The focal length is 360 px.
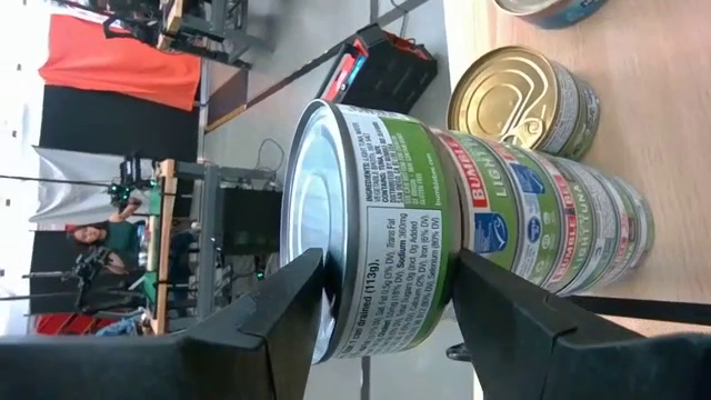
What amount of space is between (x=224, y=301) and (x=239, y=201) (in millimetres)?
966

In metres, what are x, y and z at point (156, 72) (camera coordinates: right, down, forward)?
(-2.450, -1.590, 4.341)

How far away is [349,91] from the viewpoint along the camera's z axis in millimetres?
1579

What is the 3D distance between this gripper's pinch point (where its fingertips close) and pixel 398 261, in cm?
1.9

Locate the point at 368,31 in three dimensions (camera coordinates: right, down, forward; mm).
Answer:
(45, -723, 1508)

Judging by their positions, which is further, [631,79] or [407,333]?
[631,79]

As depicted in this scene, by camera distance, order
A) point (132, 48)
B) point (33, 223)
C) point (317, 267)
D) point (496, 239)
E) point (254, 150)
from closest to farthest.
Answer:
point (317, 267)
point (496, 239)
point (254, 150)
point (33, 223)
point (132, 48)

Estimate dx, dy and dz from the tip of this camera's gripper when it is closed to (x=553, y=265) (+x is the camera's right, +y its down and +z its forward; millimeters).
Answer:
(73, 7, 41)

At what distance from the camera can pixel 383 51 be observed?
1.486 metres

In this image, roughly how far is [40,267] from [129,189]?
1943 mm

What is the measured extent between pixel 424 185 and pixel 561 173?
10.6 centimetres

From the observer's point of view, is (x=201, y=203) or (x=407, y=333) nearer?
(x=407, y=333)

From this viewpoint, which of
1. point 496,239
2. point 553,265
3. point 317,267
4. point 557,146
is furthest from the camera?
point 557,146

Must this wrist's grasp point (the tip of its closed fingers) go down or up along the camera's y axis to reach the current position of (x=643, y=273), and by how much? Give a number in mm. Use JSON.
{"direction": "down", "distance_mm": 26}

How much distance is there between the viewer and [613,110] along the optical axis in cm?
24.6

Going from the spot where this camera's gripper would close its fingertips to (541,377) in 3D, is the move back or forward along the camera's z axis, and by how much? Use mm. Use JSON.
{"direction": "back", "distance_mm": 47}

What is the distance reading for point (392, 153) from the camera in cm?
9.6

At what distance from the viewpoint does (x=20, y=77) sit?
12.064ft

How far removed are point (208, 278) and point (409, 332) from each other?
2924 mm

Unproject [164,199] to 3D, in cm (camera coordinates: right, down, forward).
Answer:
(-138.5, -3.0, 257.5)

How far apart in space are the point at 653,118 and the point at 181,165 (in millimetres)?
2894

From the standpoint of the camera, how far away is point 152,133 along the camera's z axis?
14.479 feet

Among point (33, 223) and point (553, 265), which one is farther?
point (33, 223)

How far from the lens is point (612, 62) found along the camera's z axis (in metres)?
0.248

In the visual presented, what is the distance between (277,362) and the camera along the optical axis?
6.2 cm

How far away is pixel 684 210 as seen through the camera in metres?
0.214
